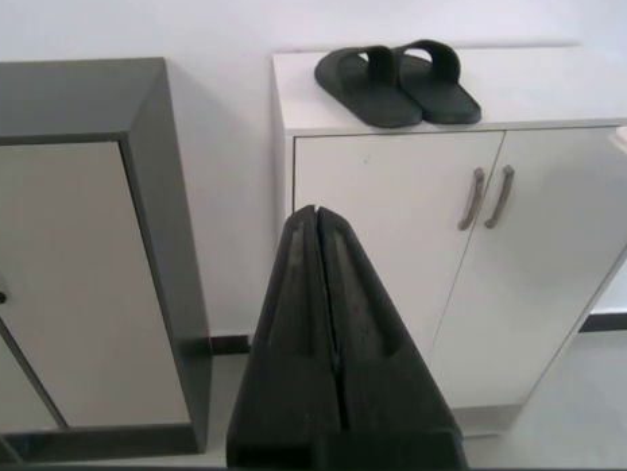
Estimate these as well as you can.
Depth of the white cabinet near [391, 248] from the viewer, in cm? 51.6
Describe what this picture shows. A black gripper points toward a white cabinet with a pair of dark slides on top, with a grey-framed cabinet standing to the left.
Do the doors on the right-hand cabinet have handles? Yes, they do.
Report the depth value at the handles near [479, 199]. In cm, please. 47.7
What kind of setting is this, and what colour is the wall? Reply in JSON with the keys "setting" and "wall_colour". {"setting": "indoor room", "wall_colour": "white"}
